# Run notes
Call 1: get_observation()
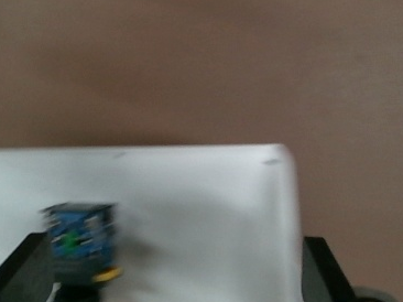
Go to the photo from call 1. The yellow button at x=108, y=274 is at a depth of 23.6cm.
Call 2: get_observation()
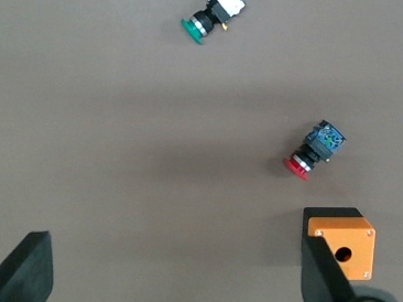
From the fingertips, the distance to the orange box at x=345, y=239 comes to 43.8cm.
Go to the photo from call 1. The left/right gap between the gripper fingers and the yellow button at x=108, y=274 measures 4.4cm left.
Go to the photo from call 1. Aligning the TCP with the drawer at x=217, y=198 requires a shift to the right.
